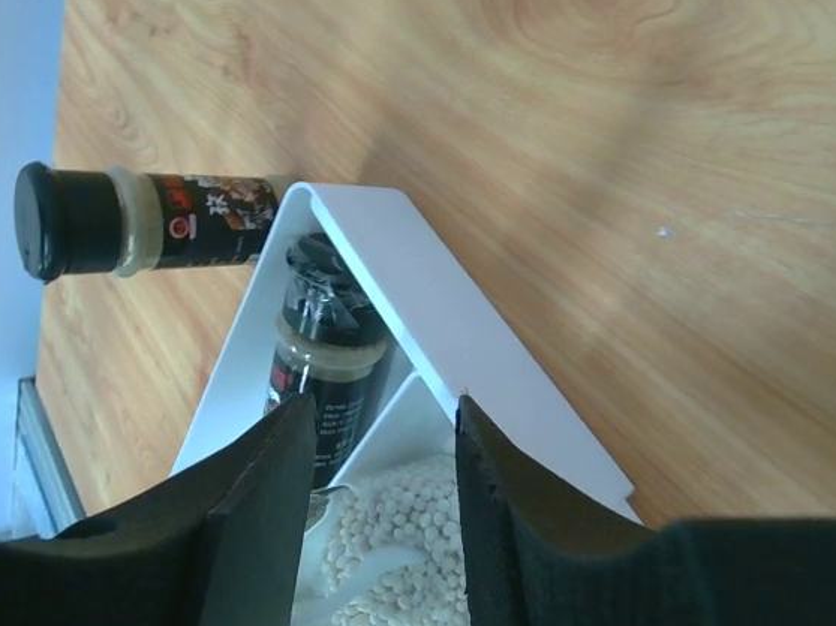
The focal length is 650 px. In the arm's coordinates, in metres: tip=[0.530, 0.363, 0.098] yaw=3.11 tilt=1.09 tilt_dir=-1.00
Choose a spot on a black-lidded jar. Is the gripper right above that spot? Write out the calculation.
Black-lidded jar: pixel (330, 327)
Spot straight below the gripper: (516, 385)
Gap right in the picture ≈ -0.062 m
Gap up in the picture ≈ 0.014 m
Picture right, in the arm's axes = (cos(yaw), sin(yaw)) = (cos(3.11), sin(3.11)) = (-1.000, 0.032)
Picture up, in the arm's axes = (-sin(yaw), cos(yaw)) = (-0.032, -1.000)
Move = gap right × picture right + gap up × picture up = -0.062 × (-1.000, 0.032) + 0.014 × (-0.032, -1.000) = (0.062, -0.016) m
Goal = tip + move = (0.530, 0.363) + (0.062, -0.016) = (0.592, 0.347) m
Length of the move = √(0.062² + (-0.016)²) = 0.064 m
Lined up (within 0.02 m)? 0.064 ≥ 0.02, so no
